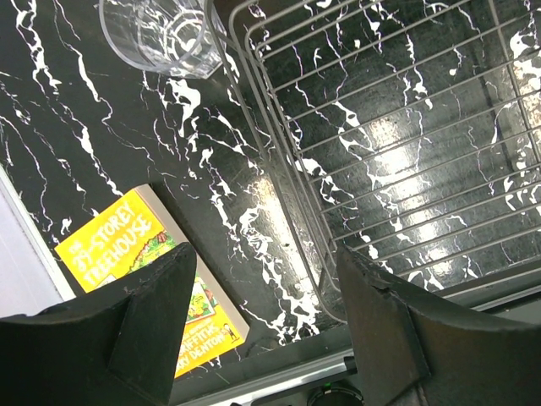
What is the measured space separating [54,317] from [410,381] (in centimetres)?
7.6

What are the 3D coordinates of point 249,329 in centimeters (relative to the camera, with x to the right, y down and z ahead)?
(-2.5, 14.1, 37.5)

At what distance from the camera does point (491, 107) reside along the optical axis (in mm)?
297

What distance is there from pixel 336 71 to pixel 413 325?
286 millimetres

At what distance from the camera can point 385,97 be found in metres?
0.31

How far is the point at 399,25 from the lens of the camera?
29.7cm

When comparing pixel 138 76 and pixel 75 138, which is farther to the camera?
pixel 75 138

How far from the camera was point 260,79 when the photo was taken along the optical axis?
0.32m

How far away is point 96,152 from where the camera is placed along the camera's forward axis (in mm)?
359

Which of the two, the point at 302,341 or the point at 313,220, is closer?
the point at 313,220

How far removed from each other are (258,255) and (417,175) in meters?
0.18

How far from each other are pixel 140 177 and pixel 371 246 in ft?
0.84

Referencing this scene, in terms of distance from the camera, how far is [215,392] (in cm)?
41.8

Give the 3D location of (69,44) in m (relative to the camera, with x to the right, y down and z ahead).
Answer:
(-0.211, -0.169, 0.341)

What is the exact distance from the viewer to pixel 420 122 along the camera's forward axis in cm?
31.0

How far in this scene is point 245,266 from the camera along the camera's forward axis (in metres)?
0.36

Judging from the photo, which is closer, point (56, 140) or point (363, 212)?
point (363, 212)
